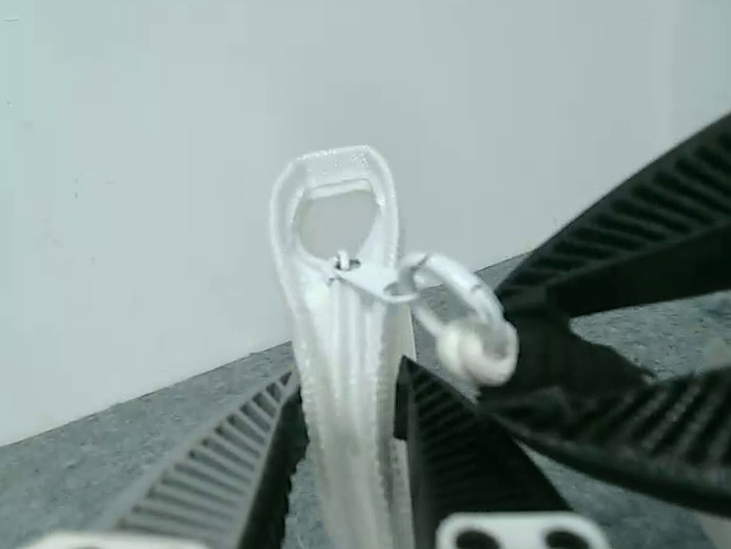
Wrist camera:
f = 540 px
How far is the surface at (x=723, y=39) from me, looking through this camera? 552 millimetres
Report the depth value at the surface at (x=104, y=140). 410 millimetres
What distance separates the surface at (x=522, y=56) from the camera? 496 millimetres
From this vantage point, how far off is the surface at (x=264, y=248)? 479 millimetres
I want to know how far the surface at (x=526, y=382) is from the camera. 98 millimetres
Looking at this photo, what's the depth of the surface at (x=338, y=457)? 113 millimetres
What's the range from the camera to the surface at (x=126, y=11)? 387 millimetres
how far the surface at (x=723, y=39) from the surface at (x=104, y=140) 590 millimetres
